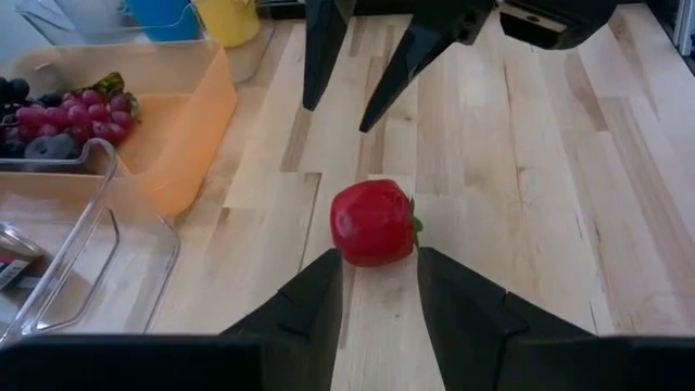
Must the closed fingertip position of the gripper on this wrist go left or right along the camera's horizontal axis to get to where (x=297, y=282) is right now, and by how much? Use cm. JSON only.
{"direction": "left", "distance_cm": 2.2}

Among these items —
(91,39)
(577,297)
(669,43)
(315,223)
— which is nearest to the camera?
(577,297)

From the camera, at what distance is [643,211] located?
27.6 centimetres

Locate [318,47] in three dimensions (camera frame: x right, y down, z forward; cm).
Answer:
(-1.6, -7.4, 17.2)

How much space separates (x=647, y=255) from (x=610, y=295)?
1.86 inches

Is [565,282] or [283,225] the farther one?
[283,225]

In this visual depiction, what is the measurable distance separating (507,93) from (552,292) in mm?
216

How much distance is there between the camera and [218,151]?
36.9cm

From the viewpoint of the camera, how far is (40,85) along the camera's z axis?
1.373 feet

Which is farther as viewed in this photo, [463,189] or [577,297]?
[463,189]

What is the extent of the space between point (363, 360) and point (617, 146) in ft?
0.958

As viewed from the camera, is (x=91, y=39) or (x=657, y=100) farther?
(x=91, y=39)

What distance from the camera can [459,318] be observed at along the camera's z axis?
0.076 m

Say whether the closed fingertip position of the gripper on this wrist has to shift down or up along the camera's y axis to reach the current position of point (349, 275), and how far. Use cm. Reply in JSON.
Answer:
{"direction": "down", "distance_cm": 4.1}

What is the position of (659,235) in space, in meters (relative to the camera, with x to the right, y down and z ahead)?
(0.235, 0.028, 0.264)

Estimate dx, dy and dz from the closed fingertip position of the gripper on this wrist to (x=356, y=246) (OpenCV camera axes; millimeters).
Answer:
(-6, 12, 125)

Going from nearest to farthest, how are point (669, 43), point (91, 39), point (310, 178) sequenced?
point (310, 178), point (669, 43), point (91, 39)

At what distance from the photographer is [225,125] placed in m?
0.383

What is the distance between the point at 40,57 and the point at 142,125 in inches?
5.84

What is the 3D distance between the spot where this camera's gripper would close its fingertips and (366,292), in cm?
16.4

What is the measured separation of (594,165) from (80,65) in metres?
0.561

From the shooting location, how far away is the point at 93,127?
0.366 metres

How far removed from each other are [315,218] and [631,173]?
0.899 feet

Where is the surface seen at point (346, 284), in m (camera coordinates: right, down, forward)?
(-0.003, 0.066, 0.271)

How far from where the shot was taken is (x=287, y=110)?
39.5 centimetres

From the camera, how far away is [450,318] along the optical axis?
0.081 metres

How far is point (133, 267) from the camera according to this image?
0.983 ft
